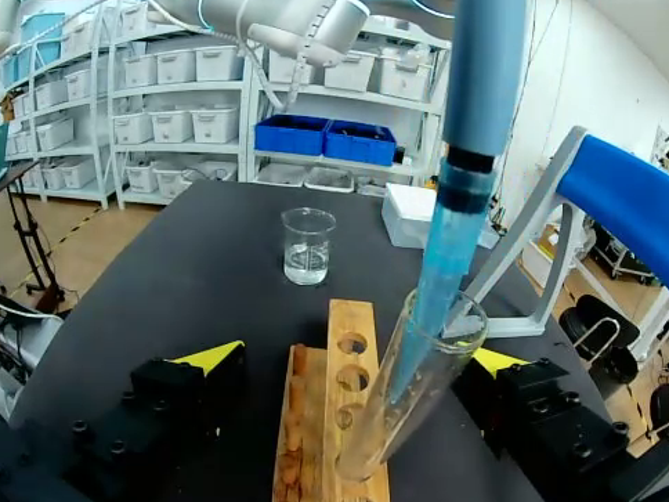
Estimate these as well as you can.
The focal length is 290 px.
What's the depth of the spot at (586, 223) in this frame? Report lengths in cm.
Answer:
Around 215.7 cm.
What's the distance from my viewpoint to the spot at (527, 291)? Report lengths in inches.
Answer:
Around 16.3 in.
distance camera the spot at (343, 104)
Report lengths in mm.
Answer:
It's 2006 mm away.
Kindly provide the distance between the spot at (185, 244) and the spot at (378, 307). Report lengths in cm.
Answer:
I get 30.5 cm.
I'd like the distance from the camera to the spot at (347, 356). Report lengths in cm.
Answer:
It's about 19.2 cm away.
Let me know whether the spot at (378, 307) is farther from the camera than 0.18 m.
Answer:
yes
